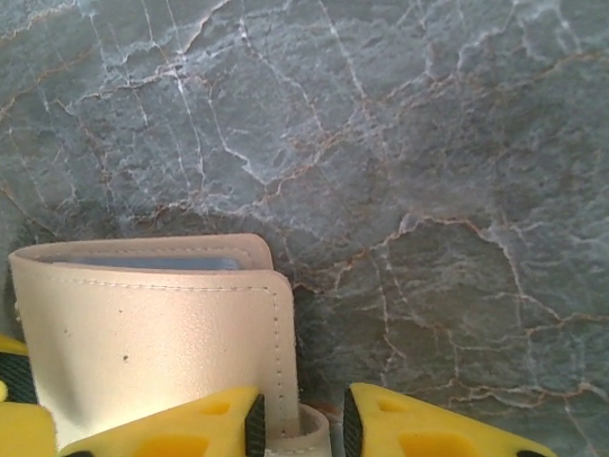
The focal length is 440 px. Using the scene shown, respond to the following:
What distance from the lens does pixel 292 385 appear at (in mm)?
90

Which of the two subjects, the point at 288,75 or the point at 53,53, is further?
the point at 53,53

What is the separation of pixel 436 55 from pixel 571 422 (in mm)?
72

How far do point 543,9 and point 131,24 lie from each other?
0.082 meters

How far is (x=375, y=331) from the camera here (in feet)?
0.304

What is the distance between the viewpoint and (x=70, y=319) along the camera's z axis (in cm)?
10.1

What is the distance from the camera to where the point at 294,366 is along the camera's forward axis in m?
0.089

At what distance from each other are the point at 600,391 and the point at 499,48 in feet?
0.207

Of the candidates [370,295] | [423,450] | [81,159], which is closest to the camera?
[423,450]

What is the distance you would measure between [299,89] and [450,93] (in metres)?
0.028

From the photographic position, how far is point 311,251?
3.70 inches

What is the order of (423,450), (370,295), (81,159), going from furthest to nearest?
(81,159) → (370,295) → (423,450)

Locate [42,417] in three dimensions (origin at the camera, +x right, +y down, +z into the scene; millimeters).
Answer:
(-57, 41, 94)

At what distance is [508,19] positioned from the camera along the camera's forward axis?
0.071 m

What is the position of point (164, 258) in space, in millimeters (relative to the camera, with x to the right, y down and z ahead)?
(-34, 7, 107)

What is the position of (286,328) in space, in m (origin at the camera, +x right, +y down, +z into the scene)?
(-0.004, 0.020, 0.088)

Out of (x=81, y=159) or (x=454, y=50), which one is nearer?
(x=454, y=50)

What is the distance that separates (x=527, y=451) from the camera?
6.2 cm

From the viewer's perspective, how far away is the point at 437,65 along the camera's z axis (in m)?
0.077

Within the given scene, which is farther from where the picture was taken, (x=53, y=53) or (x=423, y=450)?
(x=53, y=53)

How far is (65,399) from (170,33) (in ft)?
0.299

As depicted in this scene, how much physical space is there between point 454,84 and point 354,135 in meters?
0.020

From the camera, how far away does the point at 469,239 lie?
0.081 meters
